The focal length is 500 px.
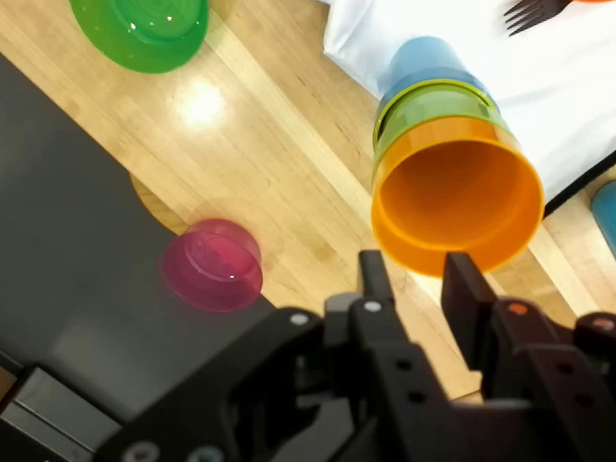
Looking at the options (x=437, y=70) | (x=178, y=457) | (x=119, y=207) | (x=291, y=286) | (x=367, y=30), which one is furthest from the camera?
(x=119, y=207)

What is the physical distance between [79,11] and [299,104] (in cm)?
20.3

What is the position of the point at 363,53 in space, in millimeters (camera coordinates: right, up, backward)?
(49, 157, -441)

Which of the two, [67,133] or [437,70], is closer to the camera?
[437,70]

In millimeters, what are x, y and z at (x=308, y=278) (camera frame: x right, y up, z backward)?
(1, -59, -616)

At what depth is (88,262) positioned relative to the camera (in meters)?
1.957

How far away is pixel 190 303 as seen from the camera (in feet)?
1.962

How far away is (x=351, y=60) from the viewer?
439 millimetres

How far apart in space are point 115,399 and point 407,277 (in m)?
2.224

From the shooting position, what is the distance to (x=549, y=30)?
1.391ft

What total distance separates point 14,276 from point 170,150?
1.845 m

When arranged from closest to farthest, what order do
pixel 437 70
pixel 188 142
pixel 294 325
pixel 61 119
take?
pixel 294 325, pixel 437 70, pixel 188 142, pixel 61 119

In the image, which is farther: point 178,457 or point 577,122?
point 577,122

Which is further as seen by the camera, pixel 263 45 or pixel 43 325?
pixel 43 325

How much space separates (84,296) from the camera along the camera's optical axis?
2063 millimetres

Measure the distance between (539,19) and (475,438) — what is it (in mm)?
433

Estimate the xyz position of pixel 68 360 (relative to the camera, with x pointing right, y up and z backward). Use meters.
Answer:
(-1.081, -0.588, -2.298)

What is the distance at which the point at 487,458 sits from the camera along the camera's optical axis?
7.9 cm

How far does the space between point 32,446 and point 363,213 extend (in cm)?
221.1

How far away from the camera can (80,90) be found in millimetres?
516

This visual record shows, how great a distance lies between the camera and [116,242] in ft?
6.177

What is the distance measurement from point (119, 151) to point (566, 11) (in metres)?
0.455

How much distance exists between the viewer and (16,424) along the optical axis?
2.136 metres
